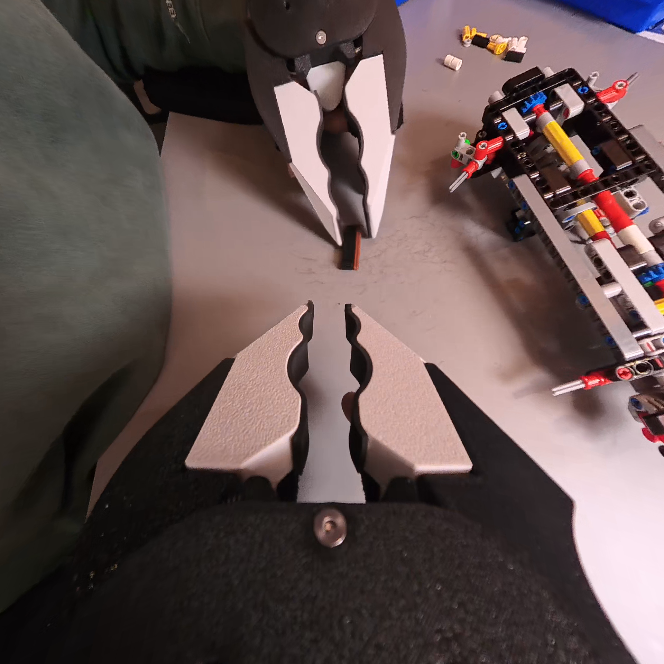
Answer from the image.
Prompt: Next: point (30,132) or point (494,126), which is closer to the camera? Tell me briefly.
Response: Point (30,132), by the look of it.

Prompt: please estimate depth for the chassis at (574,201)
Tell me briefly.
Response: Roughly 156 mm.

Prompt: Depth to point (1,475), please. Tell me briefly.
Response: 125 mm or so.

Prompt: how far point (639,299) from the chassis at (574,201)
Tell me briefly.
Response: 62 mm or so.

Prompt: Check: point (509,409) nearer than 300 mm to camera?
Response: Yes

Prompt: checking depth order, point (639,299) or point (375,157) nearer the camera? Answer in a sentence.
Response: Point (639,299) is nearer.

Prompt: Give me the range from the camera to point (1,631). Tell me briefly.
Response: Estimated at 133 mm.

